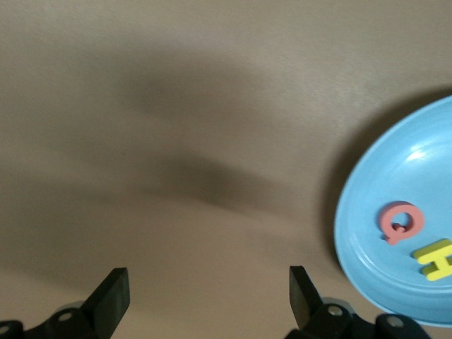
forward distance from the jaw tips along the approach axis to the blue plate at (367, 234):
6.9 cm
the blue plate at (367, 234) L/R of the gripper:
right
